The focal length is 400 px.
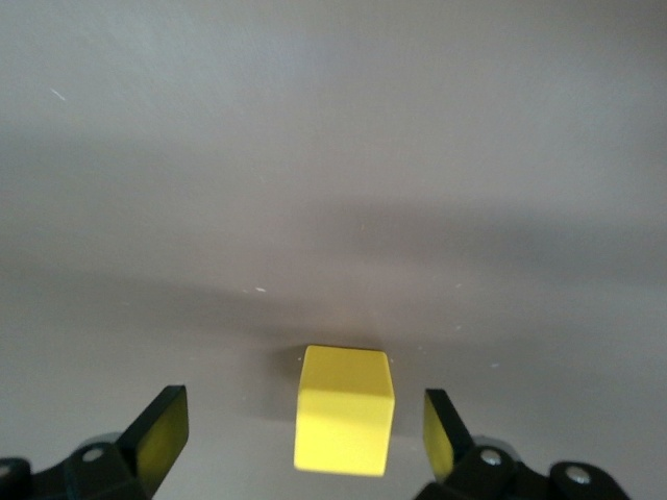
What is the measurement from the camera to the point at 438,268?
9.19 inches

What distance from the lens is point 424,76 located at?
206mm

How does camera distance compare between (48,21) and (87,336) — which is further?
(87,336)

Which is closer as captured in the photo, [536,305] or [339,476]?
[536,305]

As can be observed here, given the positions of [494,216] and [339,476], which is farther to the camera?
[339,476]

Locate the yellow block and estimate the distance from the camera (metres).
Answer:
[345,408], 0.202 metres

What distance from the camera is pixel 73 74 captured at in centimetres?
21.0

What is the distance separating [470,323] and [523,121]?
0.118 meters

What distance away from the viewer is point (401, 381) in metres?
0.254

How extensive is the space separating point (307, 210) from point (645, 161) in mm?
185

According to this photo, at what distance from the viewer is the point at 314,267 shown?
235mm

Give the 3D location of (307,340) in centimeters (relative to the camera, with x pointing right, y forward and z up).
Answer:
(-1.7, 24.8, -5.4)

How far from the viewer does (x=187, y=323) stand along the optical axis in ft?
0.810

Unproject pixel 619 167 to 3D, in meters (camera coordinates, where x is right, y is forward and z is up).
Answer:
(0.153, 0.216, 0.046)

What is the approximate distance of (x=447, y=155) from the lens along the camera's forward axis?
21.7 cm

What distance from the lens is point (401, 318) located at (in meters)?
0.243

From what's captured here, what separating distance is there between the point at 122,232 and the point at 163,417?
140mm

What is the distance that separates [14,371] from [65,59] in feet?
0.646
